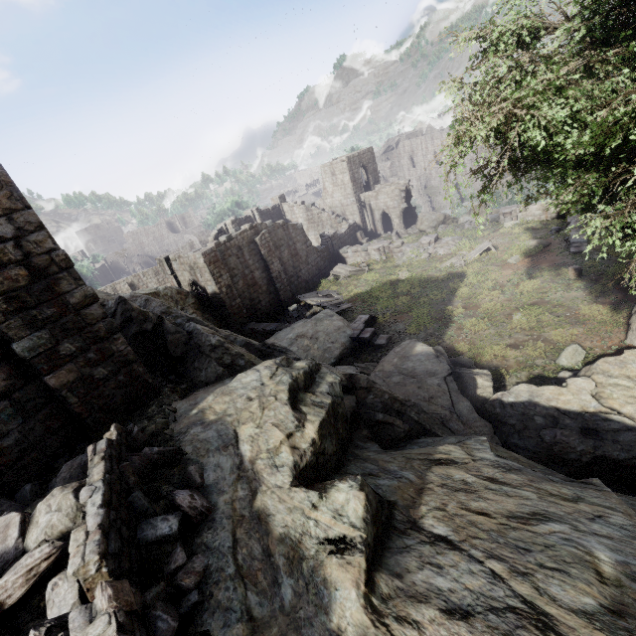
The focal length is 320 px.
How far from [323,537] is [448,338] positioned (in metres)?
13.7

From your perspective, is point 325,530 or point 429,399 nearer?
point 325,530

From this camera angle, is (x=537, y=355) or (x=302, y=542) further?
(x=537, y=355)

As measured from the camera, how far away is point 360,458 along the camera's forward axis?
16.8 ft

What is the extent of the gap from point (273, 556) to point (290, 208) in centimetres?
3939

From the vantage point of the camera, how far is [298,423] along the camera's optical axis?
4.76m

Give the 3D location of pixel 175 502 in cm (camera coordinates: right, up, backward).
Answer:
(-170, -219, -378)

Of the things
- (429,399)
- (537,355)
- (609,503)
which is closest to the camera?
(609,503)

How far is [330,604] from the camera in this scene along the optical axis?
2.65 m

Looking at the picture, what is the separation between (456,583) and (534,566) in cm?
67

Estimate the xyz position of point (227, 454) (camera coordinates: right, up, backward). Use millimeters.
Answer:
(-1292, -1942, -4520)

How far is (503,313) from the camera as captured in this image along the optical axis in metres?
15.5

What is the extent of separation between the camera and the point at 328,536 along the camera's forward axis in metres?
3.21

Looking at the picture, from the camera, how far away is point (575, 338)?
481 inches

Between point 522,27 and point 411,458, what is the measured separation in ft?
34.6

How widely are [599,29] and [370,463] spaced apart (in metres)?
10.6

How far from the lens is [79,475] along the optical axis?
4.60 metres

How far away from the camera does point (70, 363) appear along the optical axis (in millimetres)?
5301

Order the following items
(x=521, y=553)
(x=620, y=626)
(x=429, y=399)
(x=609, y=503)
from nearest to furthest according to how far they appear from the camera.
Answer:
1. (x=620, y=626)
2. (x=521, y=553)
3. (x=609, y=503)
4. (x=429, y=399)

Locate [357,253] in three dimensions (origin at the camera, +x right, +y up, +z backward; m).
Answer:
(3.91, 6.38, -31.64)

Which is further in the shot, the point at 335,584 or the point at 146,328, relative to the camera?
the point at 146,328

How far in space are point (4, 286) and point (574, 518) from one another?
7682 mm

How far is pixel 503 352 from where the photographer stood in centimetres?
1292
